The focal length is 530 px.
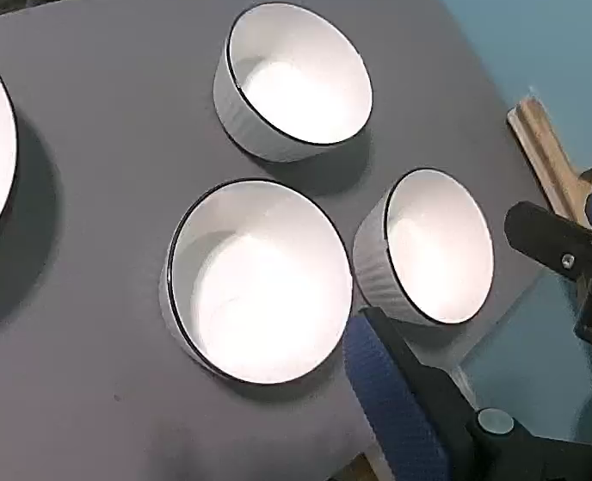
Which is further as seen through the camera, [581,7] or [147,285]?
[581,7]

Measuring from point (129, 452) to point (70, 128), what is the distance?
0.19m

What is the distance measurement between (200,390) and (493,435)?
226 millimetres

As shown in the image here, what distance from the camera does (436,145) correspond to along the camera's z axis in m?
0.44

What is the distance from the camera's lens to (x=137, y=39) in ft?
1.04

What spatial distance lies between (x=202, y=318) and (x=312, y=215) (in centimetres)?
8.3

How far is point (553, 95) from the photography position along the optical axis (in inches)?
18.77

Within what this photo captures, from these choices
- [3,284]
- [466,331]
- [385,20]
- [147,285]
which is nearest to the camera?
[3,284]

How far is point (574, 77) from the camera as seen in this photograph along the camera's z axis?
44.9 centimetres

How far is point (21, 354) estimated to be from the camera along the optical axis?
23.7 centimetres

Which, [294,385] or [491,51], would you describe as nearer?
[294,385]

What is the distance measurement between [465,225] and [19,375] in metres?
0.30

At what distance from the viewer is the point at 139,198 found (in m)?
0.29

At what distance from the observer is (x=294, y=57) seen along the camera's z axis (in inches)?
13.94

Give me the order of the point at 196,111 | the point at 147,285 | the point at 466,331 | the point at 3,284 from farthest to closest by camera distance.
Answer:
the point at 466,331 > the point at 196,111 > the point at 147,285 > the point at 3,284

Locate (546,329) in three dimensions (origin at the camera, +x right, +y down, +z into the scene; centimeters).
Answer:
(29.6, 10.9, 55.9)

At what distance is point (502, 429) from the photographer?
80mm

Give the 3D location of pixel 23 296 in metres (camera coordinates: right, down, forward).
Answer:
(-0.138, 0.032, 0.245)

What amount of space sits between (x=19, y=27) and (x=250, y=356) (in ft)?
0.81

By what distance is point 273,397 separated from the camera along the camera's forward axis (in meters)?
0.30

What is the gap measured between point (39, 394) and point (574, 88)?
0.51m

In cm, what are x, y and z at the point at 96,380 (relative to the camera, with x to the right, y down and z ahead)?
(-9.9, 7.6, 25.4)

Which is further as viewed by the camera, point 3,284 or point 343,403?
point 343,403
